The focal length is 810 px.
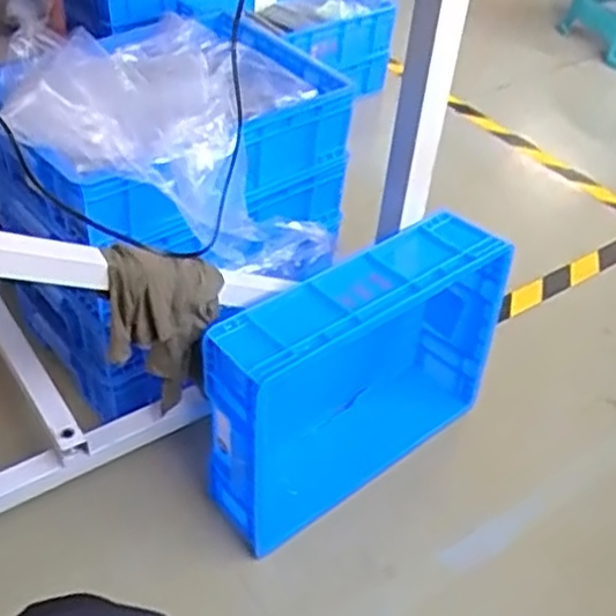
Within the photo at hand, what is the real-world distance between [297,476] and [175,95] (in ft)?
1.667

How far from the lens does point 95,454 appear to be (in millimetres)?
917

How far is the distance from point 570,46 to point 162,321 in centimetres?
163.2

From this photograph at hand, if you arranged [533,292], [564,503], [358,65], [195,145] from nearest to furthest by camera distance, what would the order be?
[195,145]
[564,503]
[533,292]
[358,65]

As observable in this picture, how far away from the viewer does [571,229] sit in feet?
5.480

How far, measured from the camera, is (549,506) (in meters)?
1.055

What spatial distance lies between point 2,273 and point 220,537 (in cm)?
45.2

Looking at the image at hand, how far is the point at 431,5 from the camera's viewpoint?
0.813 metres

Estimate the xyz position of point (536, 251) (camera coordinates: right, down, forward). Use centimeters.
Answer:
(47.4, -11.8, 169.7)

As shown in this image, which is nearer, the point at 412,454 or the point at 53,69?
the point at 53,69

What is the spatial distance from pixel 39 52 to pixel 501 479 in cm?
80.3

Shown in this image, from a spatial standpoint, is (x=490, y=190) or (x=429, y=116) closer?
(x=429, y=116)

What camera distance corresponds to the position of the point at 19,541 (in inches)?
37.56

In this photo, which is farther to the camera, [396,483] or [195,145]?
[396,483]

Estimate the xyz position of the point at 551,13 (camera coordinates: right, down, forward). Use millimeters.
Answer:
(796, -964, 2650)

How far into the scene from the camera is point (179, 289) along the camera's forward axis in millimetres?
817

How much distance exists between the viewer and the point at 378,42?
1678mm

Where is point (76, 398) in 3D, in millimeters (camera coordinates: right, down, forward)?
(-338, 132, 1170)

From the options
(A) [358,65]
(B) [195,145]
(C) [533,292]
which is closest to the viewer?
(B) [195,145]

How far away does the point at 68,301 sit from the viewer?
3.241 feet

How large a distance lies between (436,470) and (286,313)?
34.8 centimetres

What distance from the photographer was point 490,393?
3.949 feet

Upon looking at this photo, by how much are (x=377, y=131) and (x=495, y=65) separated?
54.5 cm
